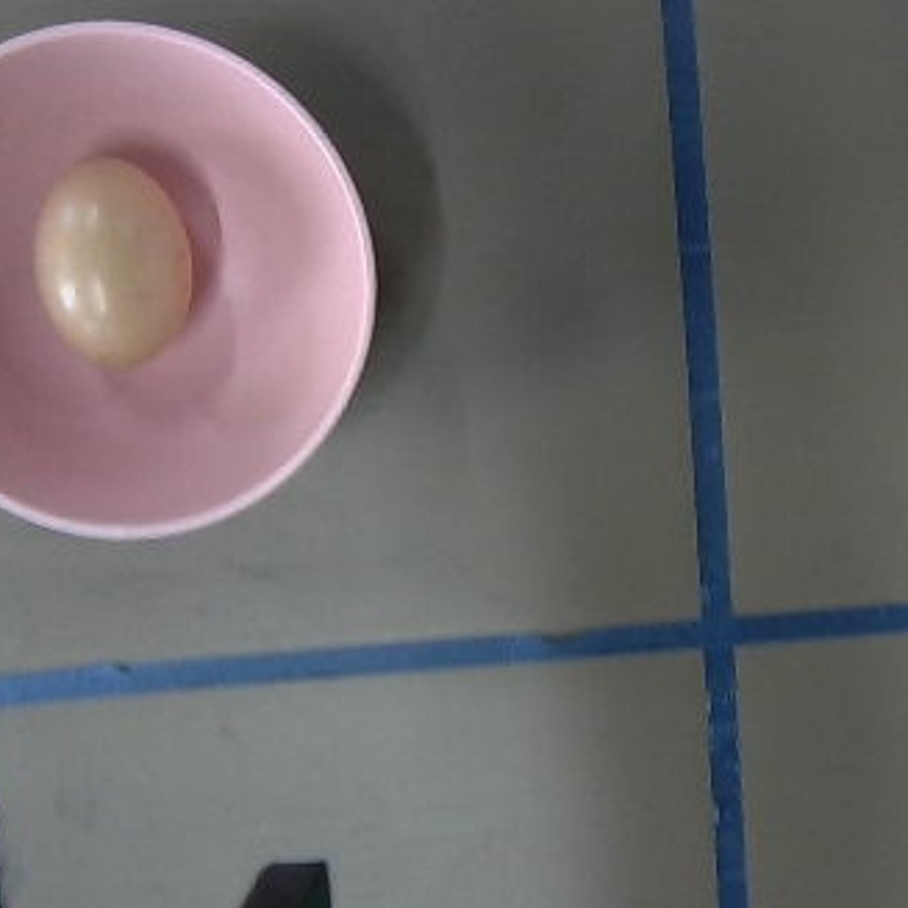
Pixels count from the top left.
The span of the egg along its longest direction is 6.0 cm.
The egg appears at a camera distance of 36.7 cm.
